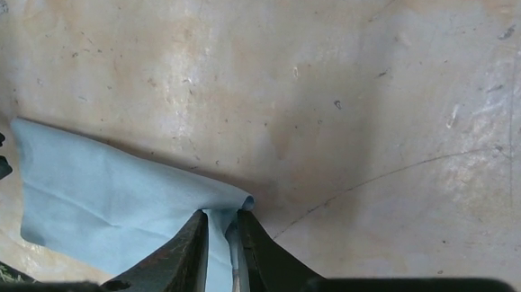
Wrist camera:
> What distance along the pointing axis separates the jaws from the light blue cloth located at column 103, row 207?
0.7 inches
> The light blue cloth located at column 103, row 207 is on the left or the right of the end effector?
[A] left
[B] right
A
